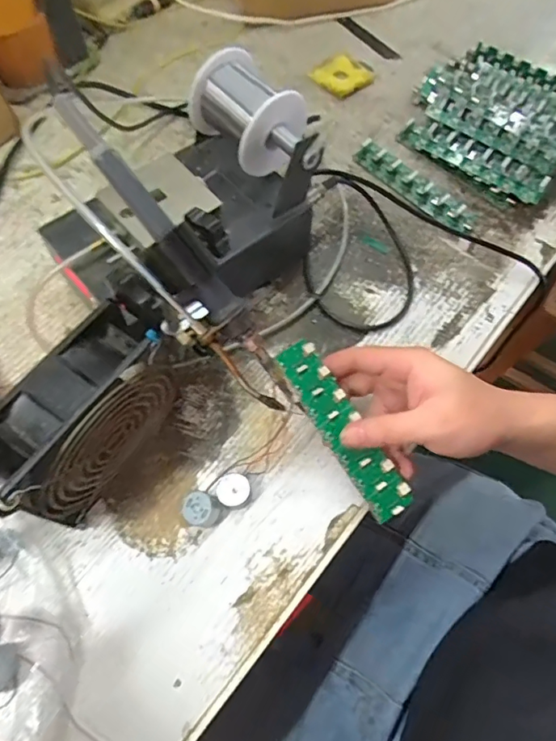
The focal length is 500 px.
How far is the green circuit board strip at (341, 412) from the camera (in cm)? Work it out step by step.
Edges: (289, 347), (400, 514)
Physical size ≈ 14.1 cm
Size in the image = √((400 - 289)² + (514 - 347)²) = 201 px
Depth = focal length · physical size / size in the image = 500 · 14.1 / 201 = 35.1 cm
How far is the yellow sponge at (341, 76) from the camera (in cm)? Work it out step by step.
Edges: (309, 73), (374, 78)
Physical size ≈ 7.3 cm
Size in the image = √((374 - 309)² + (78 - 73)²) = 65 px
Depth = focal length · physical size / size in the image = 500 · 7.3 / 65 = 56.2 cm
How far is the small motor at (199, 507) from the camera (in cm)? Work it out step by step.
Edges: (181, 510), (222, 510)
Physical size ≈ 2.9 cm
Size in the image = 222 - 181 = 41 px
Depth = focal length · physical size / size in the image = 500 · 2.9 / 41 = 35.4 cm
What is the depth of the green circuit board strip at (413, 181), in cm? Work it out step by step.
Edges: (358, 149), (473, 228)
Physical size ≈ 13.9 cm
Size in the image = √((473 - 358)² + (228 - 149)²) = 140 px
Depth = focal length · physical size / size in the image = 500 · 13.9 / 140 = 49.6 cm
